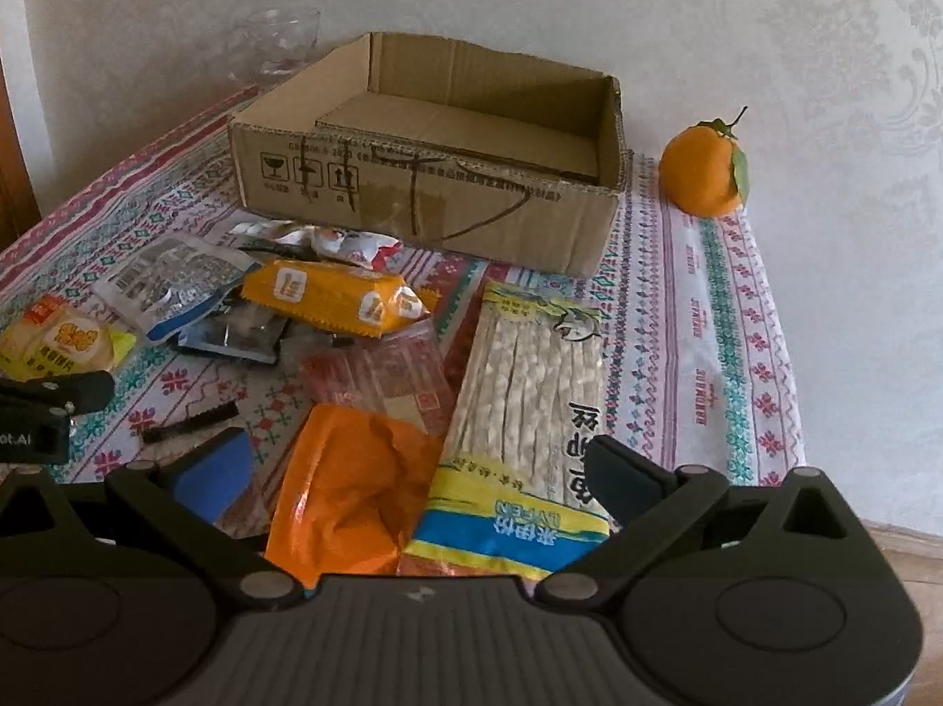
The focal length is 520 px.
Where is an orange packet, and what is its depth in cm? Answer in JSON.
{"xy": [328, 295], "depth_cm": 22.0}
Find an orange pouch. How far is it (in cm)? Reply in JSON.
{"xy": [359, 474], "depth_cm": 18.6}
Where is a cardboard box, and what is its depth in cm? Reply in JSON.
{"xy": [516, 146], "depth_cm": 43.5}
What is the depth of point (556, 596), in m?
0.054
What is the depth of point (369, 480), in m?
0.185
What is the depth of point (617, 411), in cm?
24.7
